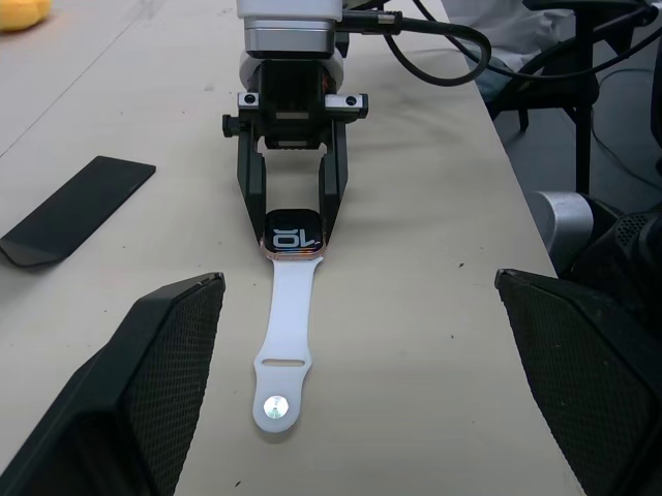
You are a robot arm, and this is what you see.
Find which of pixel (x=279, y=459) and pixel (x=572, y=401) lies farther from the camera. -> Pixel (x=279, y=459) lies farther out.
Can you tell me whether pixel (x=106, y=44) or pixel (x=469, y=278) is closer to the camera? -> That would be pixel (x=469, y=278).
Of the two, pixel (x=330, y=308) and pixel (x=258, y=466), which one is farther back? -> pixel (x=330, y=308)
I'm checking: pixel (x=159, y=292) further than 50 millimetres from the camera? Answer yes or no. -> yes
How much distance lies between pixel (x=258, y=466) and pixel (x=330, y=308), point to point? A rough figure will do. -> About 81 millimetres.
